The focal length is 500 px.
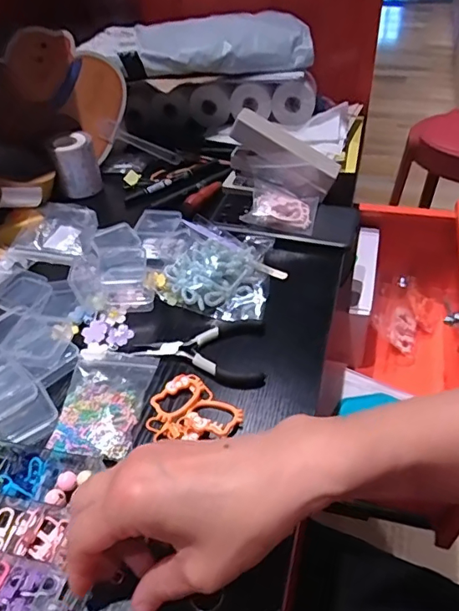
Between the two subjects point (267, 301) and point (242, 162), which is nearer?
point (267, 301)

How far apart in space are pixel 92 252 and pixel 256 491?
0.36 meters

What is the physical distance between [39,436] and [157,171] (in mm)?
389

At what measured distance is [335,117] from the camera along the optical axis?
2.184ft

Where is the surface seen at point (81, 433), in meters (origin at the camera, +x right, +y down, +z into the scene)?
(-0.109, 0.094, 0.364)

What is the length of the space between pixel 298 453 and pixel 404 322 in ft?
1.49

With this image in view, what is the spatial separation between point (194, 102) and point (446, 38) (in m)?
2.20

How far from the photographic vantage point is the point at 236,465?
248 mm

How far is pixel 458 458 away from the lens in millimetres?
283

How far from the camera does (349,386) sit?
1.794 feet

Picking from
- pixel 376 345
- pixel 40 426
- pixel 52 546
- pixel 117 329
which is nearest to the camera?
pixel 52 546

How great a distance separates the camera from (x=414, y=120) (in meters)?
2.20

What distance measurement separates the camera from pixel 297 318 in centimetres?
46.9

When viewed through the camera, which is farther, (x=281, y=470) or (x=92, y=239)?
(x=92, y=239)

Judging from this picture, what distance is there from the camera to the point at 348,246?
517 mm

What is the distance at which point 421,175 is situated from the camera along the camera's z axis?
148.4 centimetres

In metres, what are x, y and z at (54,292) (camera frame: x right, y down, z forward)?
(-0.172, -0.012, 0.496)

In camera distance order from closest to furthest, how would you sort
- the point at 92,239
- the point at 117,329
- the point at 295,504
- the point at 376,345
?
the point at 295,504 < the point at 117,329 < the point at 92,239 < the point at 376,345

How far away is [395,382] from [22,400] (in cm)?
43.9

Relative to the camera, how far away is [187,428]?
0.37 meters

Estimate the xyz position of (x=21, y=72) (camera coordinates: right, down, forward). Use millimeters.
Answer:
(-241, -269, 594)

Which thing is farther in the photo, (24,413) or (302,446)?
(24,413)

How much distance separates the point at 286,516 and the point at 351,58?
78.0 centimetres
